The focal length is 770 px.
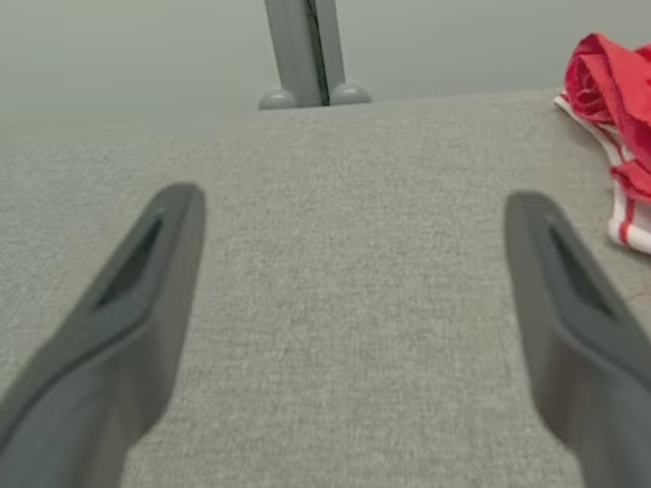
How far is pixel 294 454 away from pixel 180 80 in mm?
574

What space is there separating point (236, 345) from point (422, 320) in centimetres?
6.4

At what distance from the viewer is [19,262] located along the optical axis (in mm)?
334

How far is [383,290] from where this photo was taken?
0.28m

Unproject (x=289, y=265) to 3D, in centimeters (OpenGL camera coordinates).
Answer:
(-1.4, -0.7, -30.3)

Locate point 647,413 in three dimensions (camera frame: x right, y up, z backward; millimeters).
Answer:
(31, -16, -74)

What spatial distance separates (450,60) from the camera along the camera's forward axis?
0.70m

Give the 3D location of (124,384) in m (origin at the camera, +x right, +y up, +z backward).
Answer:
(-0.021, -0.014, -0.083)

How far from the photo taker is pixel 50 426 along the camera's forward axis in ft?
0.24

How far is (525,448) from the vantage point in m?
0.22

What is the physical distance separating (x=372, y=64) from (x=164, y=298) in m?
0.65

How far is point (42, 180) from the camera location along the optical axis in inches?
15.80

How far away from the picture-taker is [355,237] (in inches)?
12.36

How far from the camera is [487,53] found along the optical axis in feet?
2.27

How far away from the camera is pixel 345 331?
0.881 feet
